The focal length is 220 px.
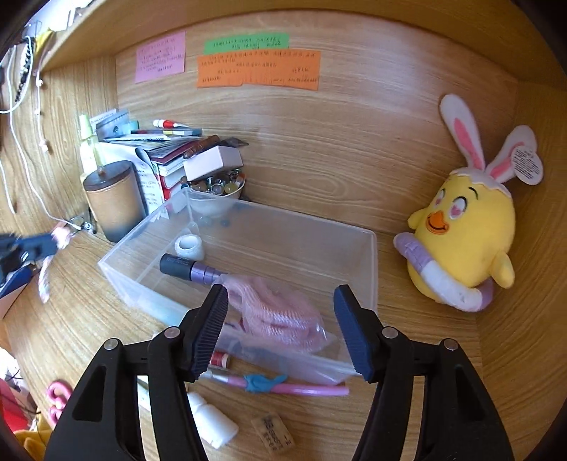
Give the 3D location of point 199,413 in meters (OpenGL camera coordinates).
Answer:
(-0.064, -0.142, -0.117)

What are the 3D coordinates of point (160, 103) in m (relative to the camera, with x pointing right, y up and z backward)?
(-0.245, 0.258, -0.341)

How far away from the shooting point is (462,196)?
0.19 m

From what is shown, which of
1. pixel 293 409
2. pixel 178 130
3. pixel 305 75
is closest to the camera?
pixel 293 409

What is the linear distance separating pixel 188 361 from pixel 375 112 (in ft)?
1.10

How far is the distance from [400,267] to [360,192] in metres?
0.13

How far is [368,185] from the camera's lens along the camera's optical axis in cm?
32.8

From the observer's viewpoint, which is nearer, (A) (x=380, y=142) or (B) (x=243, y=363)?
(B) (x=243, y=363)

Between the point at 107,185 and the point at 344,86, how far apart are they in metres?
0.36

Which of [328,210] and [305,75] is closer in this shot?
[305,75]

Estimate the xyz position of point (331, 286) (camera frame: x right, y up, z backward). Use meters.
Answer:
(0.060, -0.070, -0.265)

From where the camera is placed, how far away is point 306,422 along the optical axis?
5.44 inches

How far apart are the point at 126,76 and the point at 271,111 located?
0.37m

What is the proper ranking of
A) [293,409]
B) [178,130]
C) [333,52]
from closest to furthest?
[293,409]
[333,52]
[178,130]

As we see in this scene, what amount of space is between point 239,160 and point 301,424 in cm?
37.5

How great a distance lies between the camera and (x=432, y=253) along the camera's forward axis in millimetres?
207

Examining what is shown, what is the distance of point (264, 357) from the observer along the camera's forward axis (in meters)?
0.15

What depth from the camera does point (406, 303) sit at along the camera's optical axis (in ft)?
0.81

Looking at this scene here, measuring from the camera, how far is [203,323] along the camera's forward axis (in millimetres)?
77

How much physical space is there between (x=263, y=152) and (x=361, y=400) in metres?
0.37

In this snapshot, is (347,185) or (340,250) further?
(347,185)

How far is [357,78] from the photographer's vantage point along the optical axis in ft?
0.79

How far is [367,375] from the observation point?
61mm
